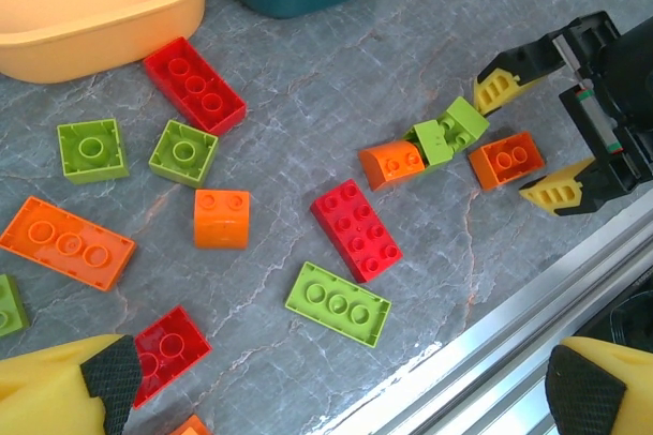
Is the stubby orange brick @ (222, 216) left or right of the gripper, and by how much? left: 7.2 centimetres
Measure the gap from the fingertips to the chunky red brick @ (356, 230). 18.6 centimetres
Teleop question: on the wrist feed, do I drive up or down to aim at the long red brick @ (195, 84)? up
Distance the end effector must still advance to come level with the green oblong brick @ (336, 303)? 14.8 centimetres
The square green brick @ (91, 150) sits on which side of the fingers, left or right? left
By how much, and which way, is the long red brick @ (195, 84) off to the side of the gripper? left: 9.8 centimetres
lateral offset of the flat orange plate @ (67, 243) from the gripper fingers? left: 15.9 centimetres
